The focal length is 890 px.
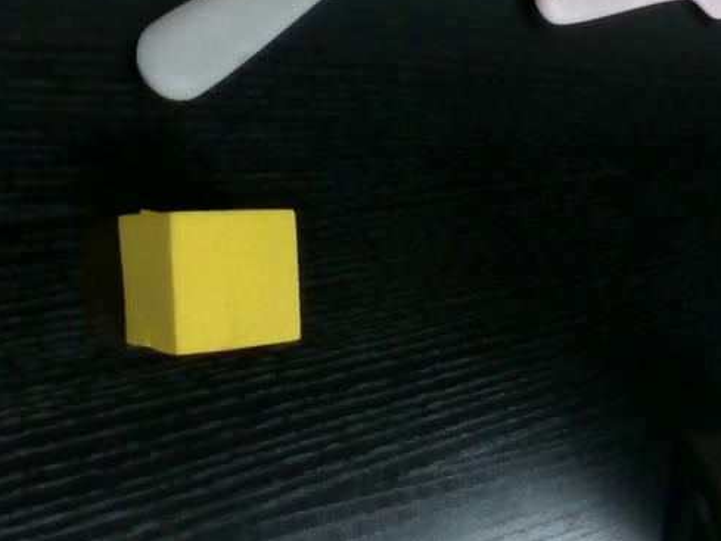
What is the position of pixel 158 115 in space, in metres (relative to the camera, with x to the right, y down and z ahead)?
(-0.058, -0.045, 0.260)

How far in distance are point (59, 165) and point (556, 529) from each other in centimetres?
22.3

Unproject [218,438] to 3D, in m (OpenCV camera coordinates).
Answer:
(-0.042, 0.050, 0.267)

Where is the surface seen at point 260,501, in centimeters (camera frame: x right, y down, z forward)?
(-3.0, 7.1, 27.3)

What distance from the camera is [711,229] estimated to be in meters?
0.398

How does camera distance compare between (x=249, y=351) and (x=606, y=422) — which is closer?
(x=249, y=351)

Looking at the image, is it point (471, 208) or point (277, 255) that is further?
point (471, 208)

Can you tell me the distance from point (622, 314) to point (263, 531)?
177 millimetres

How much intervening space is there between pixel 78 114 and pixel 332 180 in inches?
3.19

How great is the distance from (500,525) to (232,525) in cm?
10.7

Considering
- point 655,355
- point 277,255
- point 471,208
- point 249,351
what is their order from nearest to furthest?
1. point 277,255
2. point 249,351
3. point 471,208
4. point 655,355

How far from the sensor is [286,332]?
0.239 m

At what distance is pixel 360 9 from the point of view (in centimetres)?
29.9

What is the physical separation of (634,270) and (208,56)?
0.657 feet

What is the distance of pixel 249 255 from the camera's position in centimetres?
23.4

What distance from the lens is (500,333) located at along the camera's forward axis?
1.076 feet

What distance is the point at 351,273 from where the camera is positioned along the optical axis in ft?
0.964

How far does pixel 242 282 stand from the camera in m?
0.232

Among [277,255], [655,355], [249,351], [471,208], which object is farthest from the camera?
[655,355]

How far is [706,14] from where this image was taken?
401mm

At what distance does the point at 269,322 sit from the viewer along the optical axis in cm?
23.6

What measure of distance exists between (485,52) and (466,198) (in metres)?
0.056
